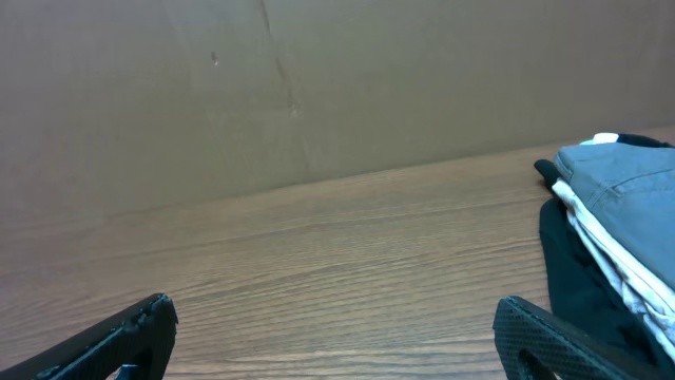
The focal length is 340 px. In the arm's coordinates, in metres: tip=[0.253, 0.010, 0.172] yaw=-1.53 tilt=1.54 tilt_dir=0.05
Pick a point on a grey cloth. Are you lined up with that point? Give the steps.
Grey cloth: pixel (619, 174)
Where the gripper would land if lowered vertically: below the image
Offset right in the image ≈ 0.257 m
Offset up in the image ≈ 0.233 m
Image right, in the arm's axes = (cos(yaw), sin(yaw)) = (cos(-1.53), sin(-1.53)) = (0.041, -0.999)
Image up, in the arm's axes = (-sin(yaw), cos(yaw)) = (0.999, 0.041)
Move = offset right × image right + offset up × image up = 0.257 × (0.041, -0.999) + 0.233 × (0.999, 0.041) = (0.243, -0.247) m
Goal = tip + move = (0.253, 0.010) + (0.243, -0.247) = (0.496, -0.237) m
Length of the move = √(0.243² + (-0.247)²) = 0.346 m
Lined up (within 0.02 m)? 0.346 ≥ 0.02, so no
